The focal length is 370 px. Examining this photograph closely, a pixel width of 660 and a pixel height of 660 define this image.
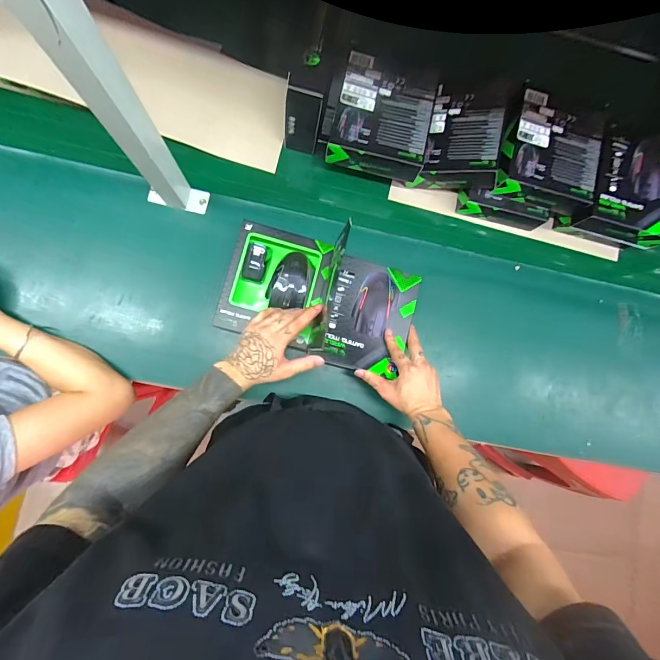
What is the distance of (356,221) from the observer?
789 mm

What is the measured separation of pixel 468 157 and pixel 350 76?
0.23 meters

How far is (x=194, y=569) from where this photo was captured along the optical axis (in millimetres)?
212

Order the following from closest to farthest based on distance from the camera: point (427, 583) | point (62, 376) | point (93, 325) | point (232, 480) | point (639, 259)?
point (427, 583) → point (232, 480) → point (62, 376) → point (93, 325) → point (639, 259)

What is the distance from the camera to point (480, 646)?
0.20 m

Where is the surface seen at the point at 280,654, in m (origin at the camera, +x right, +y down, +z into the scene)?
(-0.024, 0.160, 0.181)

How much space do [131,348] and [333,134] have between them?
488 millimetres

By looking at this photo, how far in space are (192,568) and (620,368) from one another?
0.81 m

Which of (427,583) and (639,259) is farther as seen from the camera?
(639,259)

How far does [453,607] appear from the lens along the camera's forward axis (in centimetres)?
22.5

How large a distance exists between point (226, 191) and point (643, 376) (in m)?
0.91

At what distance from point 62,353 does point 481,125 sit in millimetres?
763

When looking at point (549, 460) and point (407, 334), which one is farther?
point (549, 460)

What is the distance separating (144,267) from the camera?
0.63 m

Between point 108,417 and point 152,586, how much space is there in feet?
1.40

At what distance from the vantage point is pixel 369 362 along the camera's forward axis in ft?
1.96

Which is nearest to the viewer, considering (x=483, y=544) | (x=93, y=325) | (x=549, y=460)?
(x=483, y=544)

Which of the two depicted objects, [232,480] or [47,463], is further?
[47,463]

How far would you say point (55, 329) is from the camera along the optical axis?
610 mm

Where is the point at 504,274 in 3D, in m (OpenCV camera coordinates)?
(0.320, -0.101, 0.674)

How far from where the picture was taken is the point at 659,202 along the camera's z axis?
0.61 meters

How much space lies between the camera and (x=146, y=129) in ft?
1.47

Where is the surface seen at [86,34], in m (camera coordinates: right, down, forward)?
(-0.212, -0.257, 0.320)
